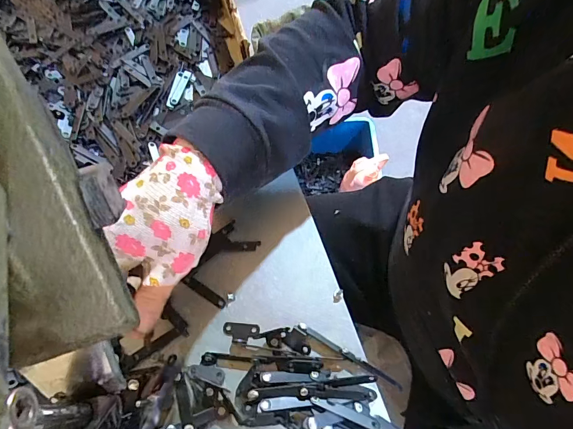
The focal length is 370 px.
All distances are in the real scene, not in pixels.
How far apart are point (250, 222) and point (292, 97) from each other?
0.397 ft

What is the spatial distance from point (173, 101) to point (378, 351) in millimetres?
472

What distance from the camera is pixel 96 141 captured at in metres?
0.38

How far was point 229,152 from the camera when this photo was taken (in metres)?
0.26

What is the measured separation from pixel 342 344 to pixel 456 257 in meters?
0.11

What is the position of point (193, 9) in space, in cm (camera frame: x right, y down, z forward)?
(-11.6, -25.7, 45.7)

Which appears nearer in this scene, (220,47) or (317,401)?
(317,401)

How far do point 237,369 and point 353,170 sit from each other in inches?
28.69

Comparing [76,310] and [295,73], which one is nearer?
[76,310]

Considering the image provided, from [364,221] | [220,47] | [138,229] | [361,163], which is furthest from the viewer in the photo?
[361,163]

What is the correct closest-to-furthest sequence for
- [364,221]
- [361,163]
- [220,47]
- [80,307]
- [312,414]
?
1. [80,307]
2. [312,414]
3. [220,47]
4. [364,221]
5. [361,163]

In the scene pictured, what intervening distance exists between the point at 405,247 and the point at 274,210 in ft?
0.47

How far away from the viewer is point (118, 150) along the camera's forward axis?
375 millimetres

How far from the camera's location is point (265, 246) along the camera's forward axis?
1.085 ft

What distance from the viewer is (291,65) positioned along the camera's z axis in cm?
27.8

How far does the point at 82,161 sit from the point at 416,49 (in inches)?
12.71

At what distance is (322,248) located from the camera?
12.86 inches

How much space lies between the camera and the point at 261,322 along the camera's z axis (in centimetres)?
30.2

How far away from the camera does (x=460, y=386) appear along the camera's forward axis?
350 millimetres

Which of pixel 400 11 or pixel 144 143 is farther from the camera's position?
pixel 144 143

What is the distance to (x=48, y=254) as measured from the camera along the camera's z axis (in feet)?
0.43

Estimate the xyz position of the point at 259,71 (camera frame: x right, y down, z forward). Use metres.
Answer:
(-0.020, -0.108, 0.276)

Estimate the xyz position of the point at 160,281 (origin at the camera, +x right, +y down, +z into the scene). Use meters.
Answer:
(-0.078, 0.042, 0.228)
